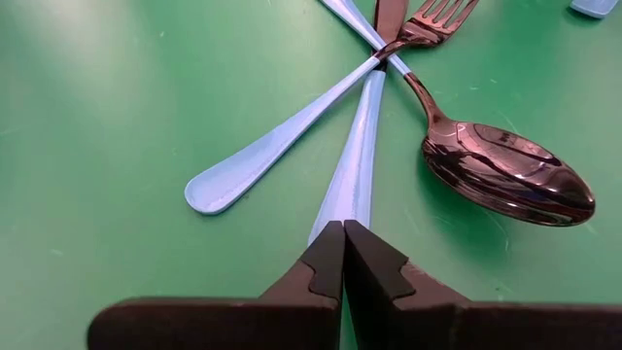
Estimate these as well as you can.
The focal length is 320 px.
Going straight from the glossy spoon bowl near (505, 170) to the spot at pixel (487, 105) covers 5.9 centimeters.
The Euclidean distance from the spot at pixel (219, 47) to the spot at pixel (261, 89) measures 4.3 centimeters.
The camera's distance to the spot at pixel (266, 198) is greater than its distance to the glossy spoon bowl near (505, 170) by 2.4 centimeters.
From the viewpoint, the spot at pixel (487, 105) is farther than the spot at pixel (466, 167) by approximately 4.1 centimeters.
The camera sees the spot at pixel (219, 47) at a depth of 17.2 centimeters.
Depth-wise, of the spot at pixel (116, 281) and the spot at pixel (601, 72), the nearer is the spot at pixel (116, 281).
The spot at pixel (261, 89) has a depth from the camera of 15.5 centimeters.
